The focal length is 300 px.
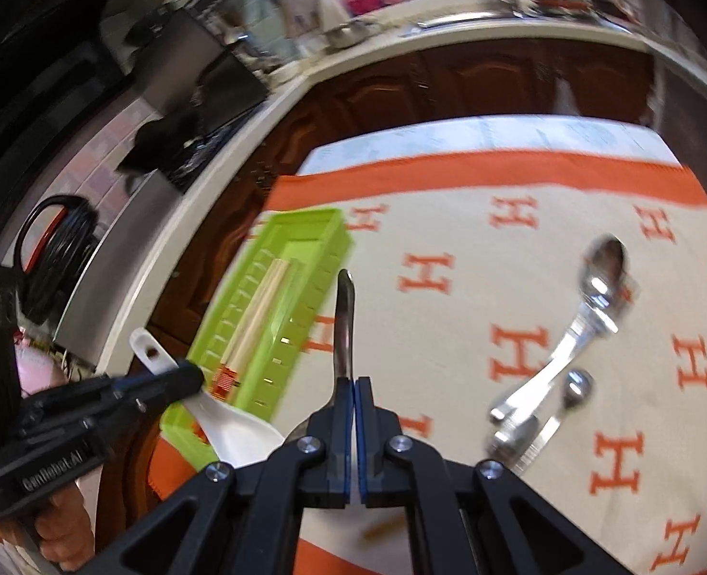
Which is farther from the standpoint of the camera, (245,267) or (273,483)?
(245,267)

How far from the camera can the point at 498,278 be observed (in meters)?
0.232

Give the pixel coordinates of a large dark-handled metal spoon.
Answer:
(344, 324)

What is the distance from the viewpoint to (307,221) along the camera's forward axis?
34.4 centimetres

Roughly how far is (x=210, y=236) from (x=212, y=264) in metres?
0.053

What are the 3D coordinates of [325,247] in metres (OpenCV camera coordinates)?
(-0.027, -0.040, 0.288)

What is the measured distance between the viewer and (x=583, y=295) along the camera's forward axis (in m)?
0.187

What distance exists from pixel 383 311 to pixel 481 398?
116 mm

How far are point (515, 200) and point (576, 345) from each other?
0.544 feet

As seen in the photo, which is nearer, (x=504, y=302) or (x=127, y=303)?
(x=504, y=302)

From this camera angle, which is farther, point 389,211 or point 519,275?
point 389,211

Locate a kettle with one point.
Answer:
[58,247]

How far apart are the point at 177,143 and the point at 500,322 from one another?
0.820 meters

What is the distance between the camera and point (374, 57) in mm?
641

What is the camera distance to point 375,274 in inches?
11.56

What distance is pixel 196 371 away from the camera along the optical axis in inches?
5.22

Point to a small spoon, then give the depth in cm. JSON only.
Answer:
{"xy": [585, 324], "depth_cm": 17.4}

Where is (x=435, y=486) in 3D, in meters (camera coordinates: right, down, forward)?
(0.020, 0.048, 0.057)

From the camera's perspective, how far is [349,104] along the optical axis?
31.53 inches

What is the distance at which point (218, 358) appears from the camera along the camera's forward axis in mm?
310
